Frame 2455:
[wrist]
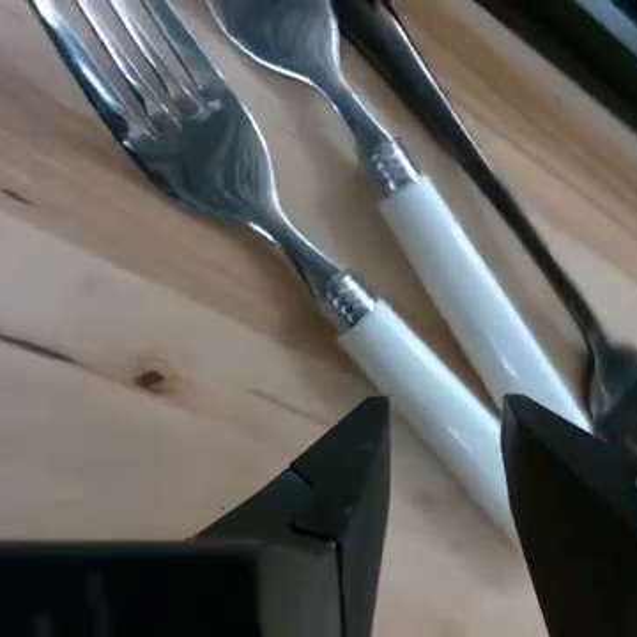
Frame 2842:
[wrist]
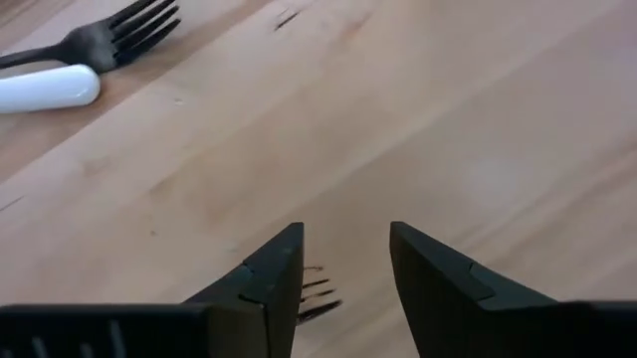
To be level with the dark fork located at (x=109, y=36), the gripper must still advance seven centimetres.
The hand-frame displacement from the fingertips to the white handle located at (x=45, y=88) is fourteen centimetres to the left, five centimetres up and six centimetres forward.
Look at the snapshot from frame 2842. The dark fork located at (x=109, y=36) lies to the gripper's left.
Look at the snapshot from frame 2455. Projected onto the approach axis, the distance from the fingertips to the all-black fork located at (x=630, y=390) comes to five centimetres.
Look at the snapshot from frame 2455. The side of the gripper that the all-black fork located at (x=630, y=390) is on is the right.
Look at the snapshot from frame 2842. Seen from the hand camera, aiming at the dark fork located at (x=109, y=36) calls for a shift up.
